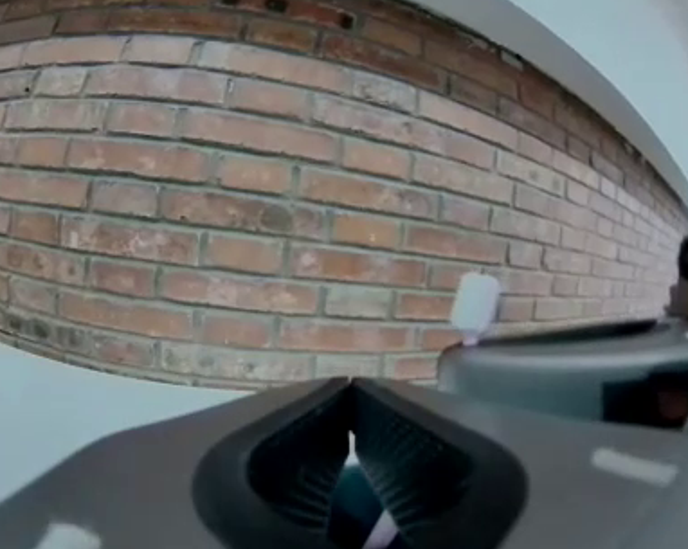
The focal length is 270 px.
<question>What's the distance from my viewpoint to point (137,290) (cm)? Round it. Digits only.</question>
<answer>34</answer>
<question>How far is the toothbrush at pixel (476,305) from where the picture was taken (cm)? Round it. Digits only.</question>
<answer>10</answer>
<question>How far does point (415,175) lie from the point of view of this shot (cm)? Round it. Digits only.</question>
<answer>41</answer>
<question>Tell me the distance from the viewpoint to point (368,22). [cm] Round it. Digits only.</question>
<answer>33</answer>
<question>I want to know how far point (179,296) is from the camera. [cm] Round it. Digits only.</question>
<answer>35</answer>
